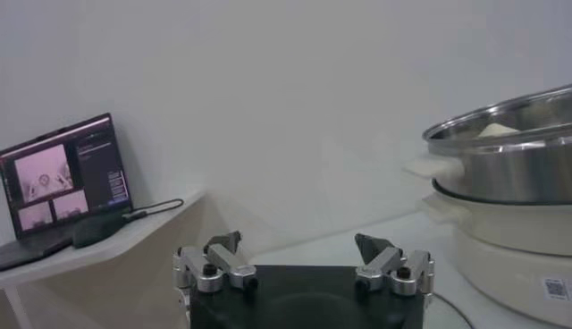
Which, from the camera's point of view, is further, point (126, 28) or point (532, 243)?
point (126, 28)

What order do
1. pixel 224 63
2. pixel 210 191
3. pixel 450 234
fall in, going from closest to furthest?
pixel 450 234
pixel 224 63
pixel 210 191

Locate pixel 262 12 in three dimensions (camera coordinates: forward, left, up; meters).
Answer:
(0.673, 0.058, 0.351)

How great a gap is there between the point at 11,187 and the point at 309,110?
0.820 m

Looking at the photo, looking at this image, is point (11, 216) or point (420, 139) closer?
point (420, 139)

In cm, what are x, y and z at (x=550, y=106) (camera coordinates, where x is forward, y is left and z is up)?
(44.9, -40.5, 9.1)

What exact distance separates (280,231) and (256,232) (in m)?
0.063

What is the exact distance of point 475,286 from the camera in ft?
1.306

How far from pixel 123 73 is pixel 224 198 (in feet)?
1.321

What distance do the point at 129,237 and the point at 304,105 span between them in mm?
451

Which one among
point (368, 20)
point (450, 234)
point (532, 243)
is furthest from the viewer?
point (368, 20)

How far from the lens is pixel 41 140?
2.503 feet

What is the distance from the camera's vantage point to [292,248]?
729 mm

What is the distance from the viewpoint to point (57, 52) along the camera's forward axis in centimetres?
74.2

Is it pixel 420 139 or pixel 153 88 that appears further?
pixel 153 88

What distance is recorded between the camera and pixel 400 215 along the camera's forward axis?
70.8cm

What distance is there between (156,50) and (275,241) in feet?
1.833

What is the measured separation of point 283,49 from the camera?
0.681 meters

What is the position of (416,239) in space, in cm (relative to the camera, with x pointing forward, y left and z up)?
(58.3, -25.8, -14.6)

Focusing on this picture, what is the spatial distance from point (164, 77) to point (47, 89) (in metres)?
0.327

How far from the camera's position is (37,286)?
85.4 centimetres

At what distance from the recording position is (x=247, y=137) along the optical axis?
0.723 metres

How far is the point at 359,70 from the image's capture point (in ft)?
2.197
